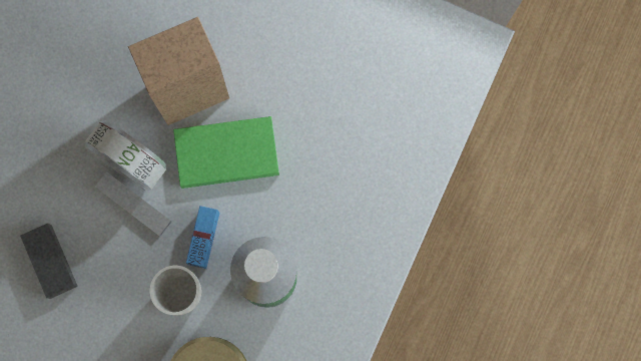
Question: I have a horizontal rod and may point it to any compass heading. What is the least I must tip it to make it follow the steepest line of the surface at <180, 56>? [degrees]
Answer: 0

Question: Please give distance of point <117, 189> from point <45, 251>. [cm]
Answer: 10.0

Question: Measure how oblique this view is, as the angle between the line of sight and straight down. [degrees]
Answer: 10

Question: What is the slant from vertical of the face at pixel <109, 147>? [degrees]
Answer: 79

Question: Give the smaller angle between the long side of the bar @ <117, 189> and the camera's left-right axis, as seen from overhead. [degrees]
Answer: 37

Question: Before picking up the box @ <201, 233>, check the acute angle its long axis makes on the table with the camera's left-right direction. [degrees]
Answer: 78

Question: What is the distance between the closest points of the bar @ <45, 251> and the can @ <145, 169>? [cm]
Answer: 8.7

